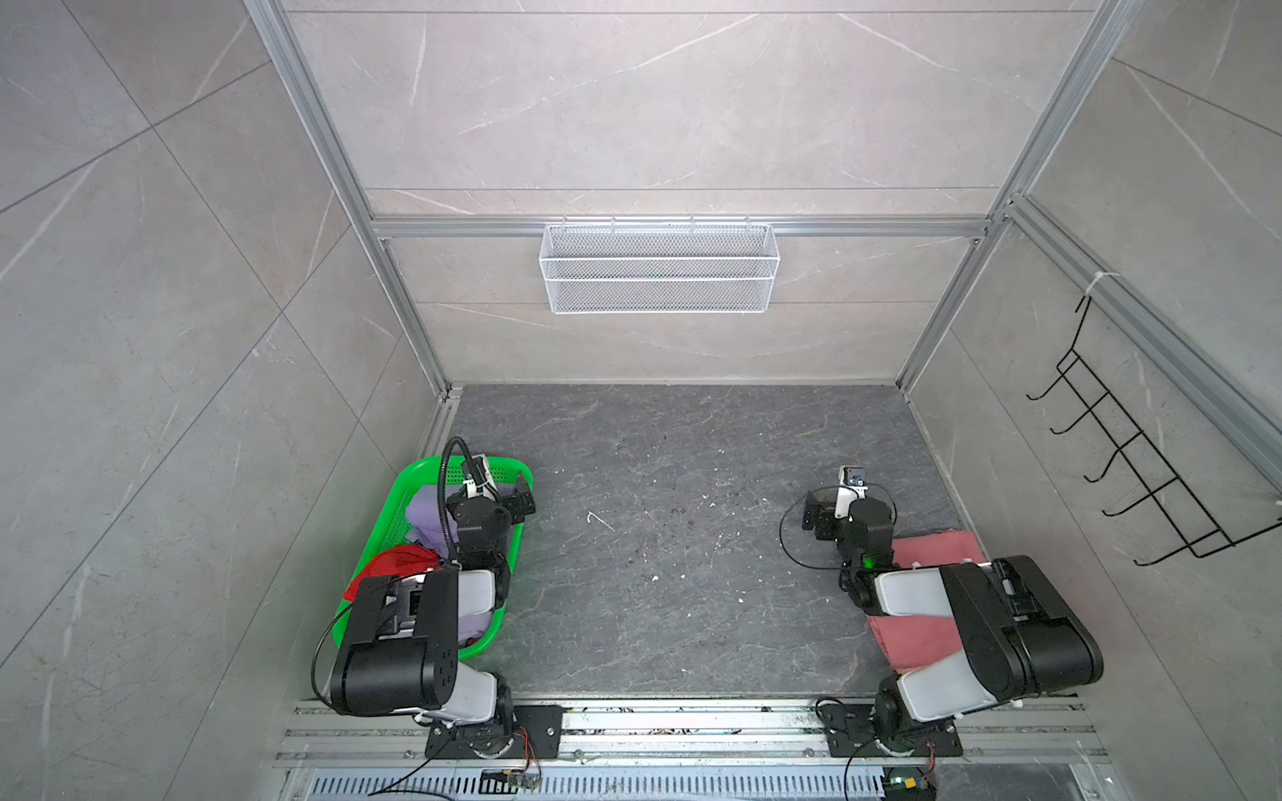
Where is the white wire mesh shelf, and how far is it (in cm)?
(692, 273), 89.9 cm
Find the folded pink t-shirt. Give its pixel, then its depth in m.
(906, 641), 0.803 m
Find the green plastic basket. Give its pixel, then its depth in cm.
(390, 523), 90.1 cm
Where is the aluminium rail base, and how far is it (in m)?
(328, 753), 0.742 m
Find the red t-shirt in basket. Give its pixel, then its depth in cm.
(394, 562), 82.1 cm
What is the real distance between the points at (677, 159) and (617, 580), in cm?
76.2
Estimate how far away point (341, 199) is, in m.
0.870
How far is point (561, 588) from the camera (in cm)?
90.4
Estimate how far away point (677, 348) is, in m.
1.188
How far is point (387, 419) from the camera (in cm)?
102.5
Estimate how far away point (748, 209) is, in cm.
92.4
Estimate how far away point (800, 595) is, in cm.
89.6
